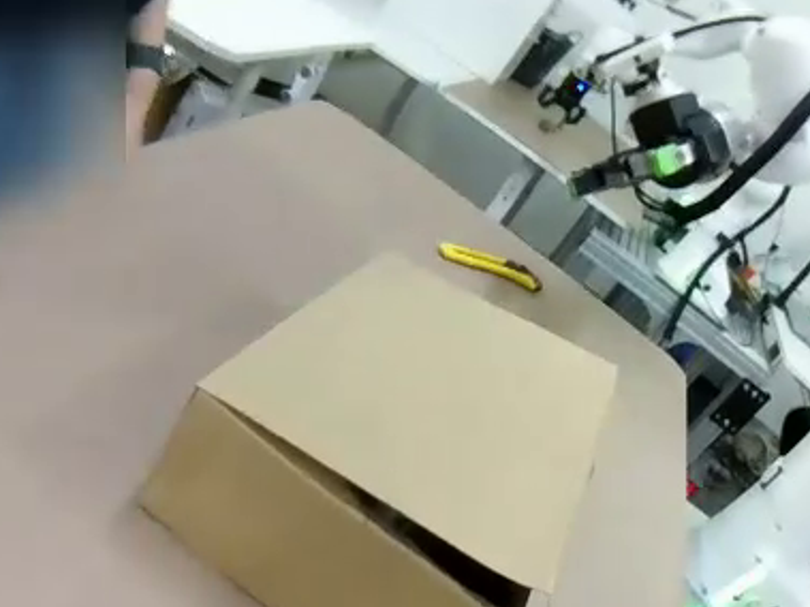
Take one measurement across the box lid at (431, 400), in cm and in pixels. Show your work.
Physical size ≈ 18.3 cm
Endpoints: (287, 320), (584, 485)
Size in the image = √((584 − 287)² + (485 − 320)²) = 340 px
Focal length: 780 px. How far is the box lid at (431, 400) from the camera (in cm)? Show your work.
Depth = focal length × physical size ÷ size in the image = 780 × 18.3 ÷ 340 = 42.0 cm
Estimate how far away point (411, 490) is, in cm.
35.1
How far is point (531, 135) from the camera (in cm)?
184.7
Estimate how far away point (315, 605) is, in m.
0.367
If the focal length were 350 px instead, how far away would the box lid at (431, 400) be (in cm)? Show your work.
Depth = focal length × physical size ÷ size in the image = 350 × 18.3 ÷ 340 = 18.8 cm
